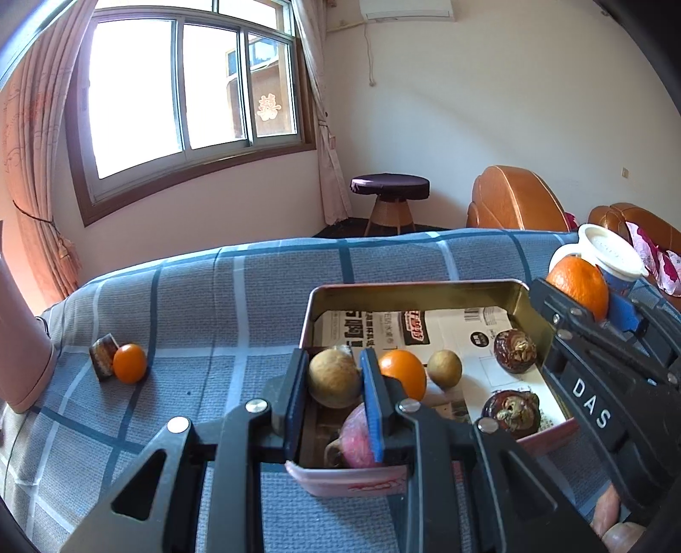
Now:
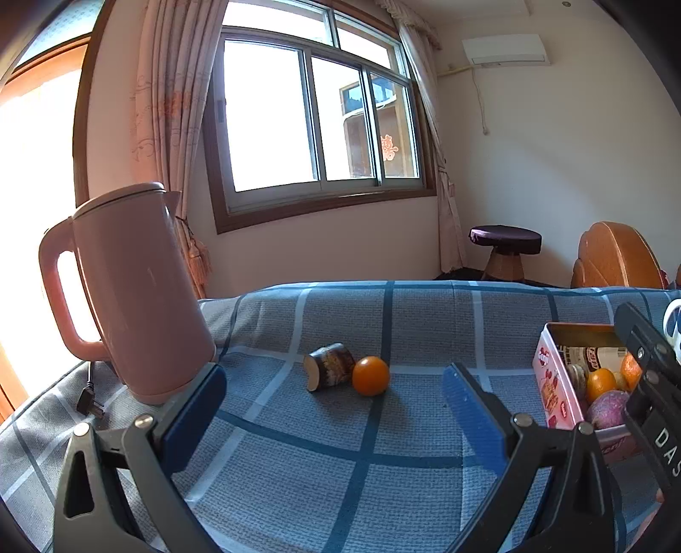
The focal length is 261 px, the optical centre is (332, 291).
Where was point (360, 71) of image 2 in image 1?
[237, 33]
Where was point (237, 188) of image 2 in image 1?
[101, 175]
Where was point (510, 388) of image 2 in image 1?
[269, 371]
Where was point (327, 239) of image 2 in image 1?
[195, 209]
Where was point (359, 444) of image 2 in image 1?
[117, 431]
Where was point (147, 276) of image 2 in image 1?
out of view
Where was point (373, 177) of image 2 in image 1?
[245, 138]
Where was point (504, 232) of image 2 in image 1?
[387, 179]
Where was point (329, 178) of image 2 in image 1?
[194, 146]
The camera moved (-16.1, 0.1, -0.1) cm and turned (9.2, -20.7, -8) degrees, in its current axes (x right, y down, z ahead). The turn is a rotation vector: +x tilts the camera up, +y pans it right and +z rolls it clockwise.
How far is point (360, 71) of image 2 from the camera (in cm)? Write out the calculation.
Same point in image 1: (237, 33)
Lens distortion: too large to triangulate
Estimated depth ≈ 134.3 cm
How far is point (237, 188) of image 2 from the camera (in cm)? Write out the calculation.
Same point in image 1: (101, 175)
Lens distortion: too large to triangulate
Estimated depth ≈ 104.8 cm
